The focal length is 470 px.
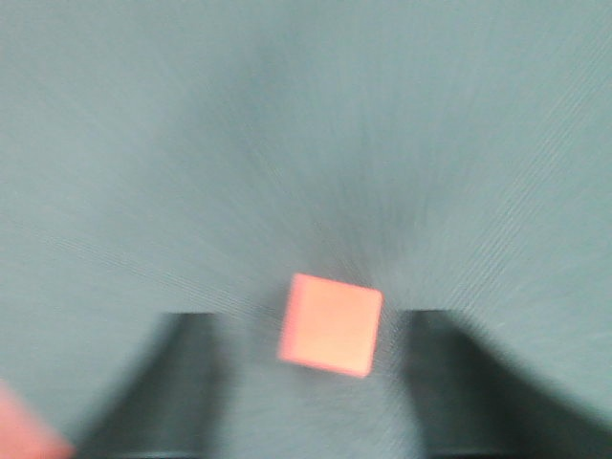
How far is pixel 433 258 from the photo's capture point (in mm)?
242

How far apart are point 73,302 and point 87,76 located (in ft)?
0.406

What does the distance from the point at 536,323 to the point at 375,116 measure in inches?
5.23

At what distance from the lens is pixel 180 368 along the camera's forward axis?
0.301 feet

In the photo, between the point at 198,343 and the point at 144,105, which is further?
the point at 144,105

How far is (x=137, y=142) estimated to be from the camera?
10.11 inches

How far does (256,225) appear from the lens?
24.6 centimetres

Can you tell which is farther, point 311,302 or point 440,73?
point 440,73

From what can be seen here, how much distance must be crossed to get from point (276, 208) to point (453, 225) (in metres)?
0.092

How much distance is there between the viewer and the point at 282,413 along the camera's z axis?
23.2cm

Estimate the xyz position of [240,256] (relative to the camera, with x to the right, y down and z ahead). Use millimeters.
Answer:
(-34, 22, 243)

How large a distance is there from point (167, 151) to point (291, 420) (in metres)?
0.152

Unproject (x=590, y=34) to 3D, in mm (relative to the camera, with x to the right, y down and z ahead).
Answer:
(155, -98, 260)

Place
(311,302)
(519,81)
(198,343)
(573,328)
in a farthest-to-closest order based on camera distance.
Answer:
(519,81) → (573,328) → (311,302) → (198,343)

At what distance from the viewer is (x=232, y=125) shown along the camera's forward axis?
10.06 inches

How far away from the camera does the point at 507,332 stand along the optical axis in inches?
9.25

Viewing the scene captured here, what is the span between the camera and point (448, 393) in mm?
91

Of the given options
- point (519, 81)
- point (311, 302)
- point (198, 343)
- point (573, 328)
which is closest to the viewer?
point (198, 343)

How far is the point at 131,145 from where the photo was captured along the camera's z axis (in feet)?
0.841

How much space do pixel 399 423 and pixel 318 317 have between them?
68 mm

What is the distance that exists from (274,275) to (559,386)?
0.148 metres

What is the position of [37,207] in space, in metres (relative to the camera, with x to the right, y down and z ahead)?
(-0.142, -0.003, 0.252)
